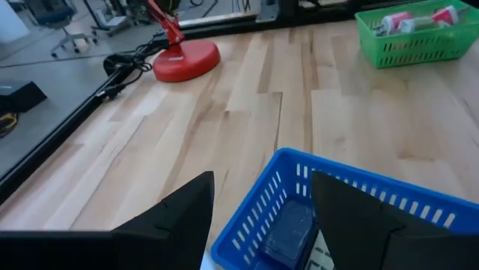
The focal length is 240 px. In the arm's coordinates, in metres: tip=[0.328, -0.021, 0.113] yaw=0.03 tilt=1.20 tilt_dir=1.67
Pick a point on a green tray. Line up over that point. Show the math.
Green tray: pixel (435, 44)
Where the gripper would land: below the picture
Offset right in the picture ≈ 0.258 m
Offset up in the picture ≈ 0.279 m
Picture right, in the arm's axes = (cos(yaw), sin(yaw)) = (cos(0.03), sin(0.03)) = (1.000, 0.030)
Picture up, in the arm's axes = (-sin(yaw), cos(yaw)) = (-0.030, 1.000)
Move = offset right · picture right + offset up · picture up = 0.258 · (1.000, 0.030) + 0.279 · (-0.030, 1.000) = (0.250, 0.287) m
New position = tip + move = (0.328, -0.021) + (0.250, 0.287) = (0.578, 0.266) m
Length of the move = √(0.250² + 0.287²) = 0.381 m
Already lined up (within 0.02 m)? 0.381 ≥ 0.02, so no
